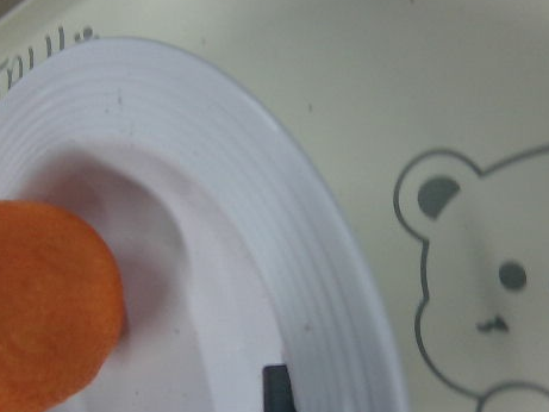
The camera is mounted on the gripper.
Q1. Can you measure the spot at pixel column 51, row 369 to the spot at pixel column 248, row 164?
A. 8.2 cm B. 5.5 cm C. 3.7 cm D. 2.5 cm
A1. A

Q2. Order the spot at pixel column 422, row 281 and the spot at pixel column 256, row 179 by distance to the camera: which is closest?
A. the spot at pixel column 256, row 179 B. the spot at pixel column 422, row 281
A2. A

Q3. Give me the range from the camera to the spot at pixel column 51, row 369.
A. 28.6 cm B. 15.2 cm C. 8.1 cm D. 4.3 cm
A3. B

